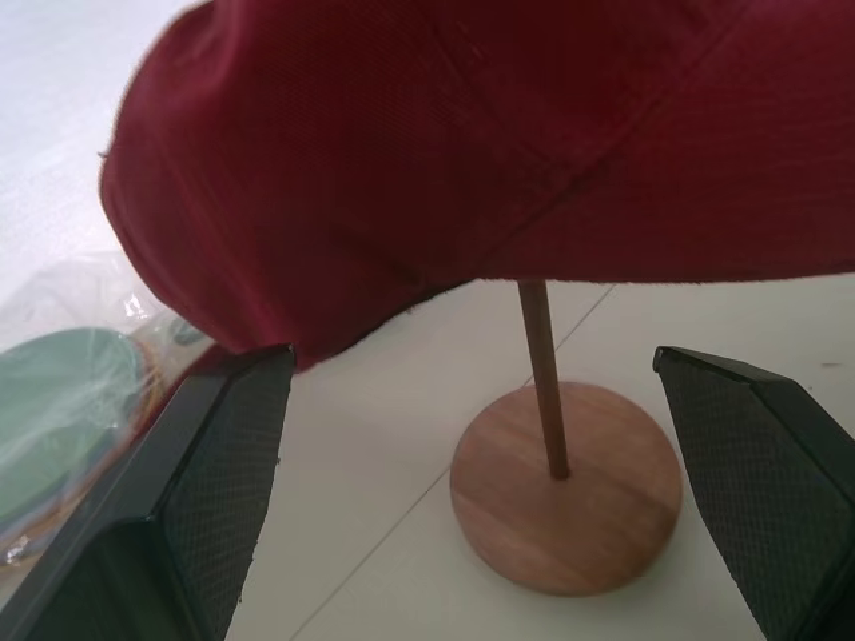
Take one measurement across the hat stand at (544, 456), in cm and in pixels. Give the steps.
Actual size ≈ 13.2 cm
Endpoints: (459, 524), (621, 397)
Size in the image = √((621 − 459)² + (524 − 397)²) = 206 px
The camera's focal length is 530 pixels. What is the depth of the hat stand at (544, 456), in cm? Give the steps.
Depth = focal length × actual size ÷ size in the image = 530 × 13.2 ÷ 206 = 34.0 cm
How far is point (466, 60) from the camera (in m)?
0.08
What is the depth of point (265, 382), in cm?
8.6
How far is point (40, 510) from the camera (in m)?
0.32
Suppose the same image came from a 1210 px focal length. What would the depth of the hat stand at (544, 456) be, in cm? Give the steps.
Depth = focal length × actual size ÷ size in the image = 1210 × 13.2 ÷ 206 = 77.5 cm
